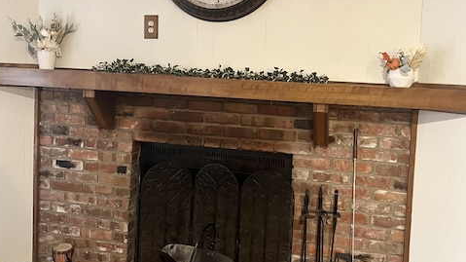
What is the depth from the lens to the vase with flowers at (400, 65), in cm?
201.6
